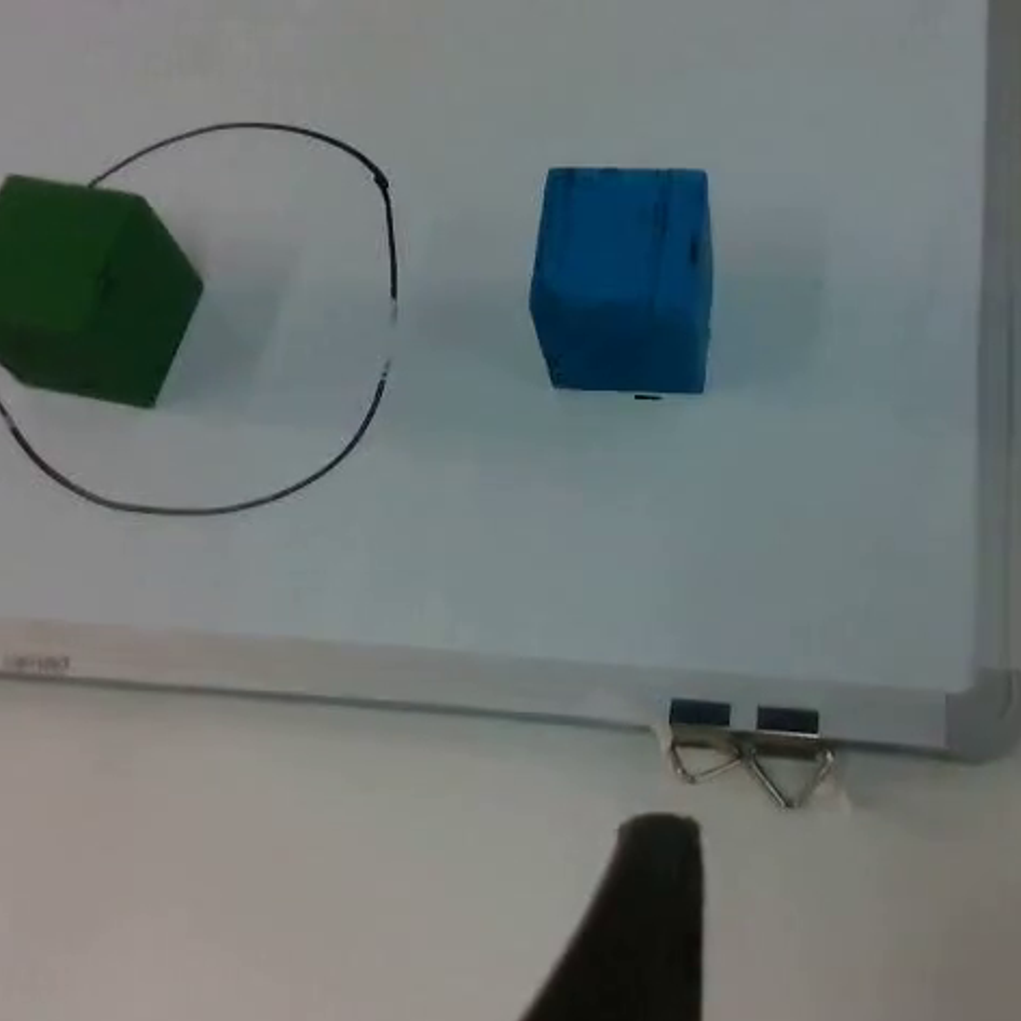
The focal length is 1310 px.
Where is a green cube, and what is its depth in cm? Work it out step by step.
Pixel: (78, 286)
Opposite edges: (59, 391), (98, 188)
Apparent size = √((98 - 59)² + (391 - 188)²) = 207 px
True size ≈ 6.8 cm
Depth = focal length × true size / apparent size = 1310 × 6.8 / 207 = 43.0 cm
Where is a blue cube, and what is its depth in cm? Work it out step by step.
Pixel: (624, 253)
Opposite edges: (618, 390), (624, 170)
Apparent size = √((624 - 618)² + (390 - 170)²) = 220 px
True size ≈ 6.7 cm
Depth = focal length × true size / apparent size = 1310 × 6.7 / 220 = 39.9 cm
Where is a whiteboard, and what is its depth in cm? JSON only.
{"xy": [529, 549], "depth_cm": 40.2}
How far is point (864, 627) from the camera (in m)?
0.38
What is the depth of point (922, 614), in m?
0.38
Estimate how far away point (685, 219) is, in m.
0.39
